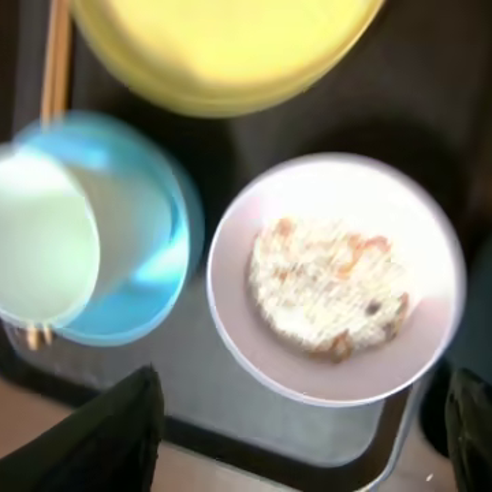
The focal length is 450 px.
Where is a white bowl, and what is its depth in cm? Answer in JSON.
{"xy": [325, 185], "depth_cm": 22.4}
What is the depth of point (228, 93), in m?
0.243
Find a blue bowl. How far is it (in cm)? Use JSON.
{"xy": [89, 138], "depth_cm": 22.3}
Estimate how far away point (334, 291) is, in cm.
24.6
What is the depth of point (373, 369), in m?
0.234
